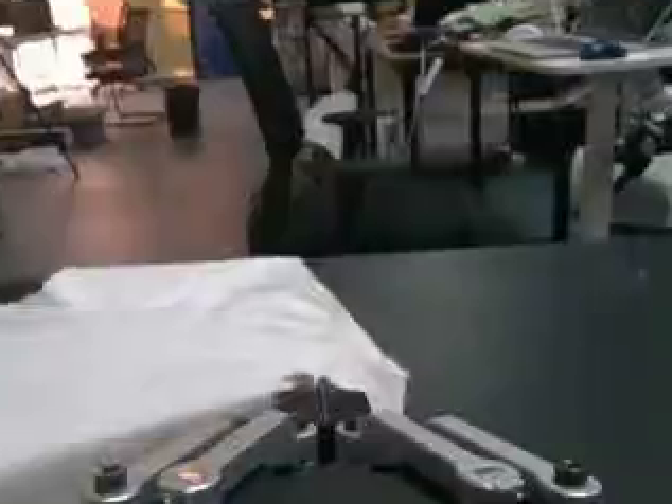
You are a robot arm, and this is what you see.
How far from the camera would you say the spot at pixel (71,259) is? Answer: 2.94 m
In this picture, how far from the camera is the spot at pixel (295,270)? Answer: 0.53 m
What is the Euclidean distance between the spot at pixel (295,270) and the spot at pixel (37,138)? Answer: 4.84 m
